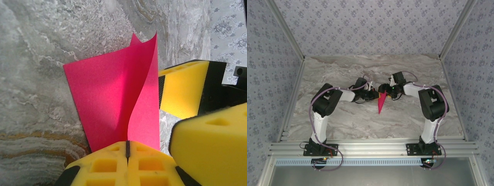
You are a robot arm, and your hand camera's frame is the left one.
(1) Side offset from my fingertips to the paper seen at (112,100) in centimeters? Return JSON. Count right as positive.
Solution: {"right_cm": -0.9}
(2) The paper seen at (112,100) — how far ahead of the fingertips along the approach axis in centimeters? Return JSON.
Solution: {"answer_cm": 1.1}
